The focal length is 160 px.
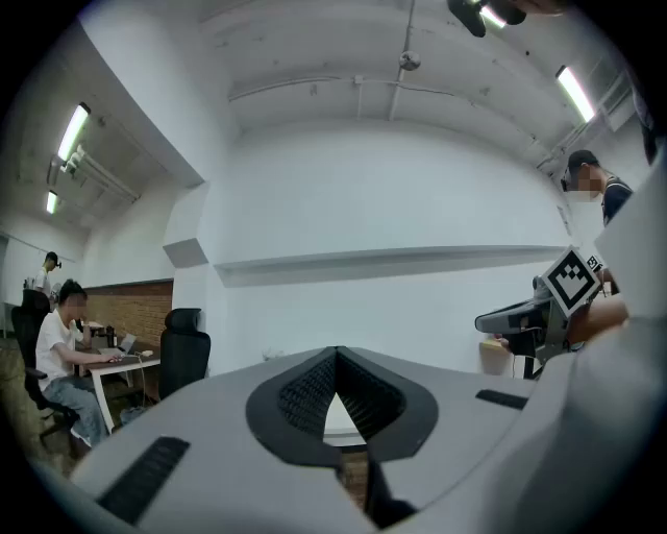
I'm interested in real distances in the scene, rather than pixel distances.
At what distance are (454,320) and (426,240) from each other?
636 mm

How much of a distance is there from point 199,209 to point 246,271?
0.583 metres

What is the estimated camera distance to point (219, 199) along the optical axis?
1064mm

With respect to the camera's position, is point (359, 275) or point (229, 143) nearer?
point (359, 275)

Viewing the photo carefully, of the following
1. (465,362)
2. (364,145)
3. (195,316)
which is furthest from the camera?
(364,145)

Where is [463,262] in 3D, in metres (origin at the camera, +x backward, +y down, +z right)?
(-1.070, -0.047, 1.062)

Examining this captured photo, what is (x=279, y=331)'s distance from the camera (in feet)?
3.253

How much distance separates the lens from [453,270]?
1056 millimetres

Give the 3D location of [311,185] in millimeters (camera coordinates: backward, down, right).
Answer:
(-1081, -617, -164)

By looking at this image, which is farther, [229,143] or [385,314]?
[229,143]

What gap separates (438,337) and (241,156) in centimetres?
230.9

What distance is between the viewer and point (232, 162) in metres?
1.221

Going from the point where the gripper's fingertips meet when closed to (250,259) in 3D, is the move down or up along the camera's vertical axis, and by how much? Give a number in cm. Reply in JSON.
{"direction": "up", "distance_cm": 11.1}

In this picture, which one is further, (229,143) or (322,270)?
(229,143)

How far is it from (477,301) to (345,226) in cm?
120.2

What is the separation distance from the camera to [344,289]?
105.2 centimetres

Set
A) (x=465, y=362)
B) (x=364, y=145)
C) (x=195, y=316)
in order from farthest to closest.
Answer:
(x=364, y=145), (x=465, y=362), (x=195, y=316)

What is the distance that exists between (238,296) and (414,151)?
1.950 m

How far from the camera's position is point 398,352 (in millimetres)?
929

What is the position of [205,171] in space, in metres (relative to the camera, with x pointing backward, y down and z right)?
(-0.927, -0.768, -1.011)

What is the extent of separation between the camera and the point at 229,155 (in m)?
1.227

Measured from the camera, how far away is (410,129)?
4.136ft

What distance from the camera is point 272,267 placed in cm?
110.8

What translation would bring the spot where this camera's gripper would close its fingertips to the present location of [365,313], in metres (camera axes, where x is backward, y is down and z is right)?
(-0.896, 0.248, 0.204)

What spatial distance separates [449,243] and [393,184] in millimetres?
596

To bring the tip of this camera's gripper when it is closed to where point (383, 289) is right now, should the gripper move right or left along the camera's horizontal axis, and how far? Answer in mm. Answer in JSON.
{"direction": "right", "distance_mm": 333}

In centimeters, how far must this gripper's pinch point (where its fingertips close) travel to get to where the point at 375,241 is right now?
90.6
